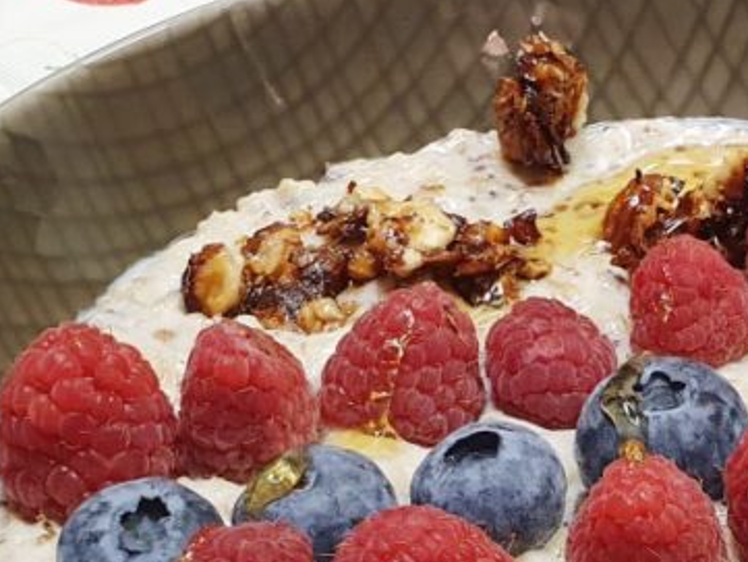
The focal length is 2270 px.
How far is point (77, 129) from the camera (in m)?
0.27
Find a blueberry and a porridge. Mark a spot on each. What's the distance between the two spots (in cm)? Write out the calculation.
Blueberry: at (664, 417), depth: about 23.1 cm
Porridge: at (645, 556), depth: about 21.4 cm
Offset across the image: about 1.4 cm
Depth offset = 23.1 - 21.4 = 1.7 cm
Distance = sqrt(offset across the image^2 + depth offset^2) = sqrt(1.4^2 + 1.7^2) = 2.2 cm
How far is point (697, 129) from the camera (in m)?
0.30
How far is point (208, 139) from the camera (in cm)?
28.7
